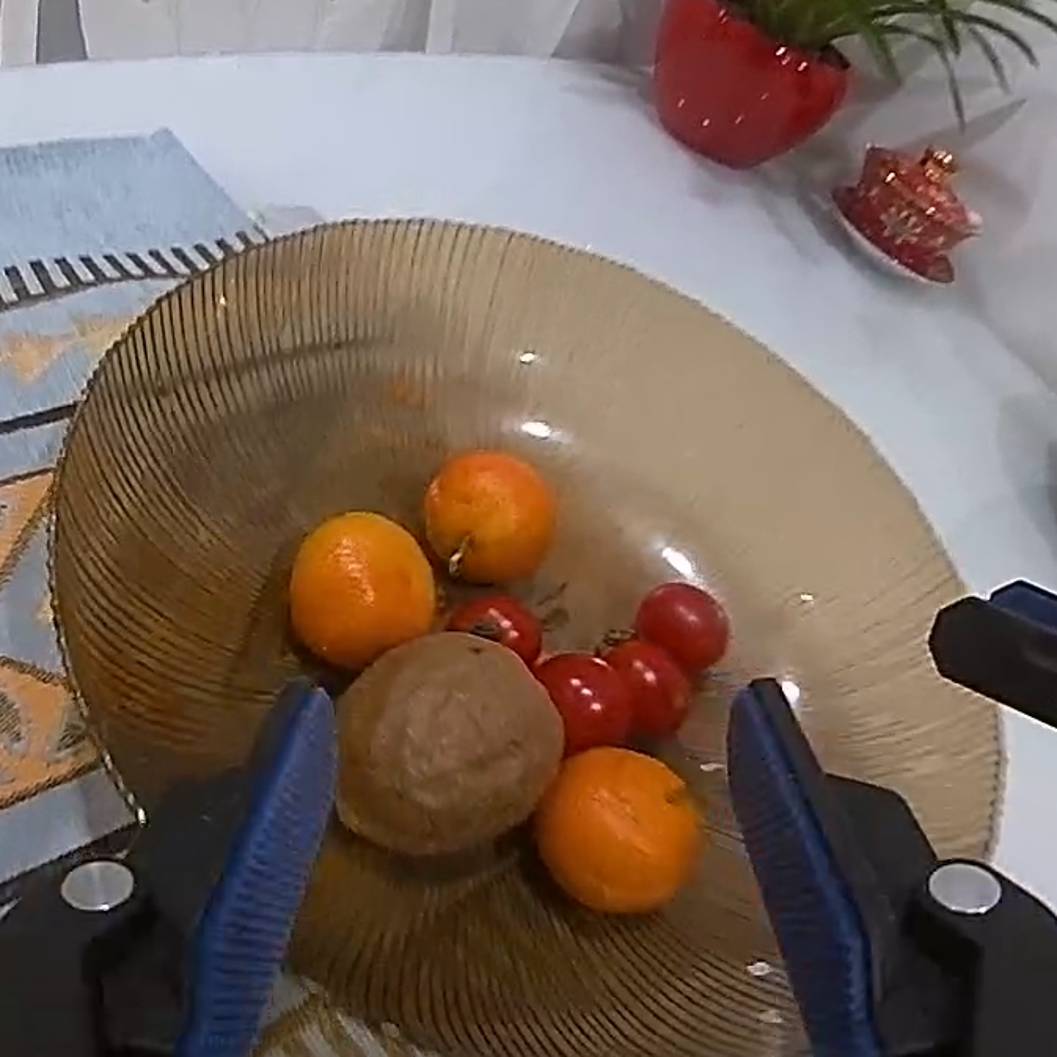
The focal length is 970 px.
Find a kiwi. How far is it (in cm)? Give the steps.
Position in the image: (449, 734)
Edges: (449, 633), (449, 853)
Apparent size = 853 - 633 = 220 px
Real size ≈ 5.5 cm
Depth = focal length * real size / apparent size = 970 * 5.5 / 220 = 24.2 cm
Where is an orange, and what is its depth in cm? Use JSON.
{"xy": [616, 826], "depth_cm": 23.1}
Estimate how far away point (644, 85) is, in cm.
78.4
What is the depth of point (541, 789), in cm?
23.5
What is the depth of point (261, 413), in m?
0.29
